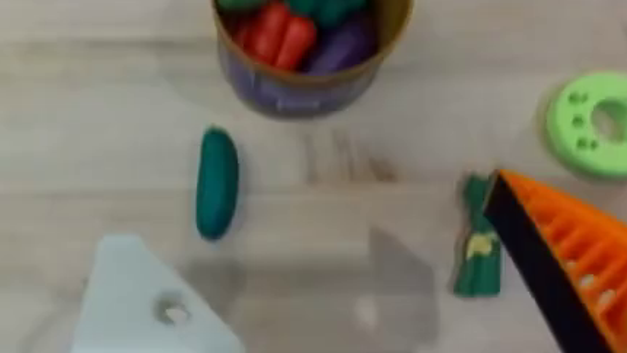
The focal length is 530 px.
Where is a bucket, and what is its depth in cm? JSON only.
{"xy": [315, 5], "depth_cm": 40.3}
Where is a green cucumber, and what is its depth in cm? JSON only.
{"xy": [216, 183], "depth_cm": 40.7}
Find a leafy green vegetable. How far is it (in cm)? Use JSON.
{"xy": [476, 253], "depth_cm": 40.1}
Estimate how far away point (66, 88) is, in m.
0.464
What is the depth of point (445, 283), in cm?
41.4
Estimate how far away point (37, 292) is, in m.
0.414
